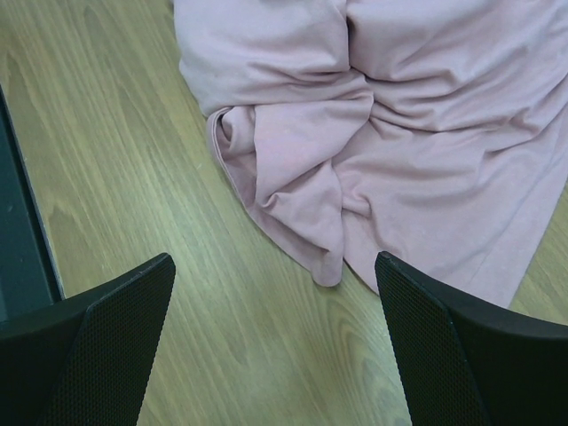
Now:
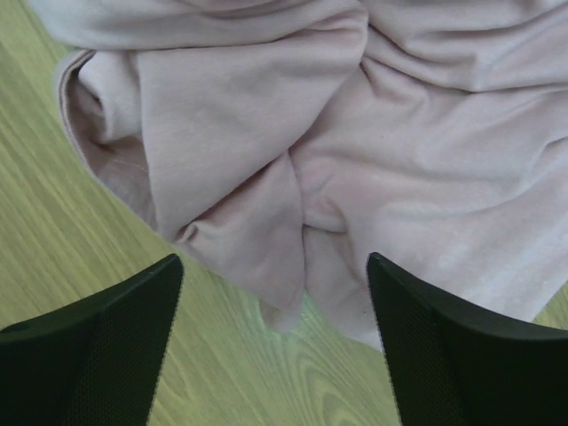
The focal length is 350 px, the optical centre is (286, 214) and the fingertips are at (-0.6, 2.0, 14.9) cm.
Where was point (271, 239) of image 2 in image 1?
[322, 210]
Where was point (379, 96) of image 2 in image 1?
[383, 138]
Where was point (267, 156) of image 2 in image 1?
[321, 156]
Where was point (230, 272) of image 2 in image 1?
[296, 224]
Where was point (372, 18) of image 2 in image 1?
[374, 94]
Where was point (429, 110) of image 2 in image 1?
[414, 141]
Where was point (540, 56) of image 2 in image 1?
[469, 110]
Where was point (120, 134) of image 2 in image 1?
[238, 147]
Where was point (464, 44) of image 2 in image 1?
[426, 105]
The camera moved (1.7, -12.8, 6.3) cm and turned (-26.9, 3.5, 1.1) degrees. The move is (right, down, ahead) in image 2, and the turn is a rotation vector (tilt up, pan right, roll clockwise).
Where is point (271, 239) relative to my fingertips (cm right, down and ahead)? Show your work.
Match in image 1: (322, 210)
Lens distortion: small
With the camera's turn undone = (322, 210) rotated by (26.9, -3.5, -1.1) degrees = (301, 31)
Disparity in y = 31 - 239 = -208 px
Pixels from centre = 31 - 214 = -183 px
Depth = (focal length * move down - pixels from centre * move ahead) / disparity = (350 * (-12.8) - (-183) * 6.3) / (-208) = (-4480 - (-1152.9)) / (-208) = -3327.1 / (-208) = 16.0 cm
Right of the camera = (x - centre x) * depth / focal length = (271 - 286) * 16.0 / 350 = -0.7 cm
Down from the camera = (y - centre y) * depth / focal length = (239 - 214) * 16.0 / 350 = 1.1 cm
Offset = (right, down, depth) - fingertips = (-0.7, 1.1, 16.0) - (-0.6, 2.0, 14.9) = (-0.1, -0.9, 1.1) cm
If I closed now, would that point be between the fingertips? maybe
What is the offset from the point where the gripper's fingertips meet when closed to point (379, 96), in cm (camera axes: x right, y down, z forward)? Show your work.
Match in image 1: (383, 138)
Lens distortion: small
With the camera's turn undone = (383, 138) rotated by (26.9, -3.5, -1.1) degrees = (378, -70)
Disparity in y = -70 - 96 = -166 px
Pixels from centre = -70 - 214 = -284 px
Depth = (focal length * move down - pixels from centre * move ahead) / disparity = (350 * (-12.8) - (-284) * 6.3) / (-166) = (-4480 - (-1789.2)) / (-166) = -2690.8 / (-166) = 16.2 cm
Right of the camera = (x - centre x) * depth / focal length = (379 - 286) * 16.2 / 350 = 4.3 cm
Down from the camera = (y - centre y) * depth / focal length = (96 - 214) * 16.2 / 350 = -5.5 cm
Offset = (right, down, depth) - fingertips = (4.3, -5.5, 16.2) - (-0.6, 2.0, 14.9) = (4.9, -7.5, 1.3) cm
If I closed now, would that point be between the fingertips? no
